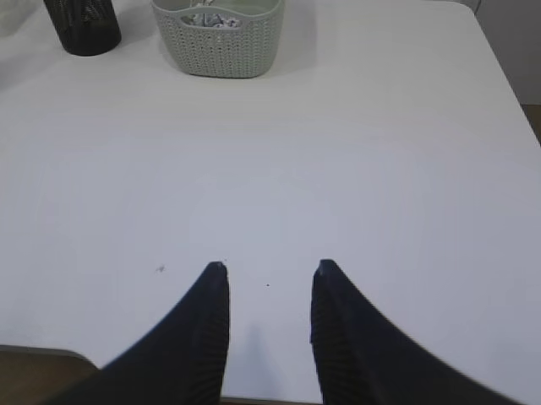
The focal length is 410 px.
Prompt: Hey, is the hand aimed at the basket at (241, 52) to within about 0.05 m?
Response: yes

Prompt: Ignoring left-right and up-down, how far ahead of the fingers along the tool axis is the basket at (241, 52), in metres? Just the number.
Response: 0.412

